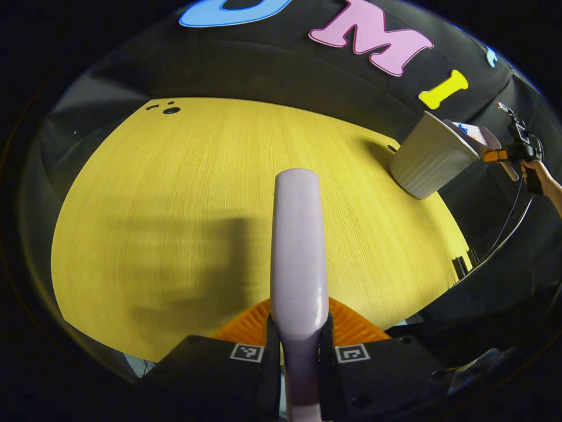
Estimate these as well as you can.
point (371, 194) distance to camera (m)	0.367
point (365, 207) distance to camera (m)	0.334
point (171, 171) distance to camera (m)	0.253
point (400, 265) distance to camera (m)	0.274
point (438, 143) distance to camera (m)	0.295
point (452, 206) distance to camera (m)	0.635
